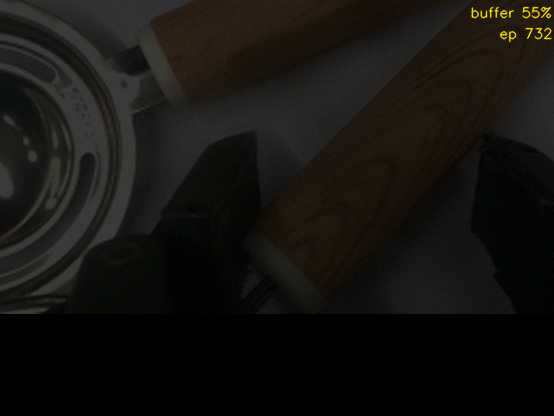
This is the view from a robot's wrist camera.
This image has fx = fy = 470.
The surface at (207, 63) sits 10.2 centimeters from the camera.
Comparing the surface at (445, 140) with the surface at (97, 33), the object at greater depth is the surface at (97, 33).
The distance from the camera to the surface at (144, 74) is 11.0 centimeters.
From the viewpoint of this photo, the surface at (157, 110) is 12.1 centimeters away.
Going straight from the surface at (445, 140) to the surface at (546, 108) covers 3.9 centimeters.
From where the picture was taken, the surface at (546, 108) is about 11.0 centimeters away.
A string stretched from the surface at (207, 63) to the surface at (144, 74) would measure 1.7 centimeters.
